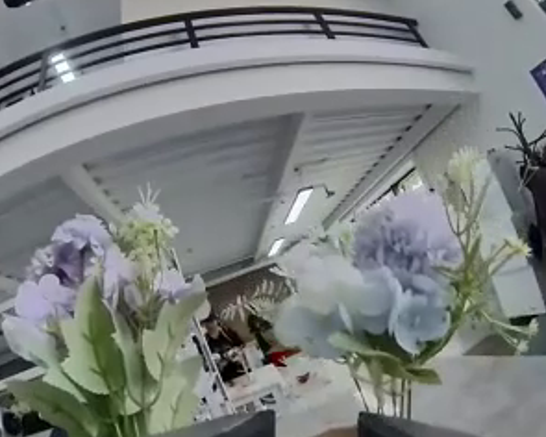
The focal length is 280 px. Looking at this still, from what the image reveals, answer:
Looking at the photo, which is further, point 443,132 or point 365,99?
point 443,132

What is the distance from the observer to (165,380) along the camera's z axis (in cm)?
15.5

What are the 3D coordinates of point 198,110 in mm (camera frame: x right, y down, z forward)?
(-501, -733, 1899)

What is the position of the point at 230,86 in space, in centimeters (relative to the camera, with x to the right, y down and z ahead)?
(-31.0, -93.4, 197.4)

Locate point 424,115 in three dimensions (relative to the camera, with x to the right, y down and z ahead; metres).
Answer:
(1.937, -1.433, 3.378)

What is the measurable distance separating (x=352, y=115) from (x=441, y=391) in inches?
123.05

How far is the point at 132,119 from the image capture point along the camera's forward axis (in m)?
1.783

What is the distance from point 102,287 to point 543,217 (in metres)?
2.609

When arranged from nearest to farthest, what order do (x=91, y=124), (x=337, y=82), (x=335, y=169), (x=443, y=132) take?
(x=91, y=124)
(x=337, y=82)
(x=443, y=132)
(x=335, y=169)

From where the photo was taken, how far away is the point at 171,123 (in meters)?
1.915

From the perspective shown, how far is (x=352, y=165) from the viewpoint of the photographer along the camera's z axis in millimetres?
4390

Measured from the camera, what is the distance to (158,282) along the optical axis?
0.190 meters

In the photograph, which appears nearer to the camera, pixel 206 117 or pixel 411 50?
pixel 206 117

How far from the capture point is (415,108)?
10.690 ft

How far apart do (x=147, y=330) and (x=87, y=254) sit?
73 mm

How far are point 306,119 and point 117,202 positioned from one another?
2.136 m

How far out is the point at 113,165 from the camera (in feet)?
8.057

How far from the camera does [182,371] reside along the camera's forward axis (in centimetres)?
17.0

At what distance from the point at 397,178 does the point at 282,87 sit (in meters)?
3.271

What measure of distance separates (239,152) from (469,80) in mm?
2650

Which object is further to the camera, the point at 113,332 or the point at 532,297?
the point at 532,297

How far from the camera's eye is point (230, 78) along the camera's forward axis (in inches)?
78.47

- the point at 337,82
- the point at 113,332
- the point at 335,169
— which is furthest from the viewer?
the point at 335,169
